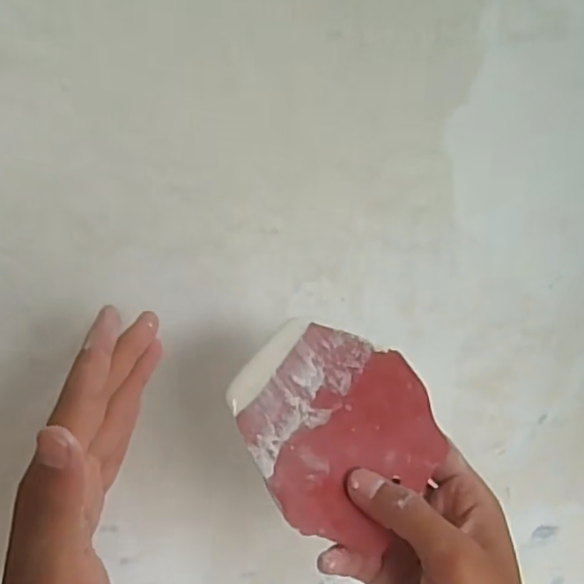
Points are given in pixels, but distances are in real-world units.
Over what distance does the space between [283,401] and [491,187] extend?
26.6cm

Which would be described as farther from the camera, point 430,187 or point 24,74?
point 430,187

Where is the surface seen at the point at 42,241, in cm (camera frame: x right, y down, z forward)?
(-12.8, -2.5, 34.7)

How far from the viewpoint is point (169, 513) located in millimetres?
416

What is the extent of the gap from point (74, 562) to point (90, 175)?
19.9cm

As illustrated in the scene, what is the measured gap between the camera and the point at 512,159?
0.488 m

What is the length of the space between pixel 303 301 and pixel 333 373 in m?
0.126

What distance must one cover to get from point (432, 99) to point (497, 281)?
15.3 cm

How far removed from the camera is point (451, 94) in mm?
451

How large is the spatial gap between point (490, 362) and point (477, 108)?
19.8 cm

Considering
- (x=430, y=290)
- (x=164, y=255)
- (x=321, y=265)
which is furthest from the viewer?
(x=430, y=290)

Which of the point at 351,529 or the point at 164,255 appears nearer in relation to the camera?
the point at 351,529

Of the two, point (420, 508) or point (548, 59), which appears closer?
point (420, 508)

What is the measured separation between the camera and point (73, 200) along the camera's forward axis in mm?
351

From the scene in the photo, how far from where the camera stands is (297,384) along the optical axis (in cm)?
30.7

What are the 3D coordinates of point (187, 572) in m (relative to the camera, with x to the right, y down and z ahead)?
(-0.072, 0.192, 0.432)

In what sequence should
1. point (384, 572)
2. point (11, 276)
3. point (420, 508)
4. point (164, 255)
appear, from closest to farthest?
1. point (420, 508)
2. point (384, 572)
3. point (11, 276)
4. point (164, 255)

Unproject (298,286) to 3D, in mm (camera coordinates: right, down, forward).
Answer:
(4, -3, 429)

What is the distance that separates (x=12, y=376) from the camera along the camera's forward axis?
0.349 metres

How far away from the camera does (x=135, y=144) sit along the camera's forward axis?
363 millimetres

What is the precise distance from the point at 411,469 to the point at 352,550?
0.163 ft

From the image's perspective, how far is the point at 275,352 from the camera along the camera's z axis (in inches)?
12.15

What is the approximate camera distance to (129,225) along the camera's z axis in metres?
0.370
